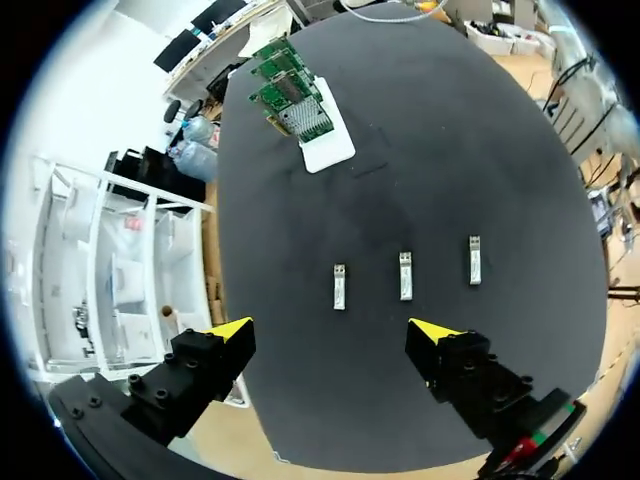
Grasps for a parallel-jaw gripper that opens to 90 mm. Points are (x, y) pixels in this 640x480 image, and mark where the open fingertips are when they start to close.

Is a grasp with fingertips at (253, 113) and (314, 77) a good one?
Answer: Yes

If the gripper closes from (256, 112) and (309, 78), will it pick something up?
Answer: Yes

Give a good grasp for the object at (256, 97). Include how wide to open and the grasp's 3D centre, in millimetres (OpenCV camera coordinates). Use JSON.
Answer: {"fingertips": [[255, 113], [313, 81]], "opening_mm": 82, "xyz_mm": [-56, -176, 202]}

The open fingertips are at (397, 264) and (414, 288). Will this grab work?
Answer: No

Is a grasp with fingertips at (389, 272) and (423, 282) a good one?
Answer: Yes

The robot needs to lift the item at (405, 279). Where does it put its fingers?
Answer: [[391, 276], [420, 275]]

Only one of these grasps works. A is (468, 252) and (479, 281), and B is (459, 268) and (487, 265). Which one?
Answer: B

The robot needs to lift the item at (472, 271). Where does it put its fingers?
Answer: [[460, 260], [486, 259]]

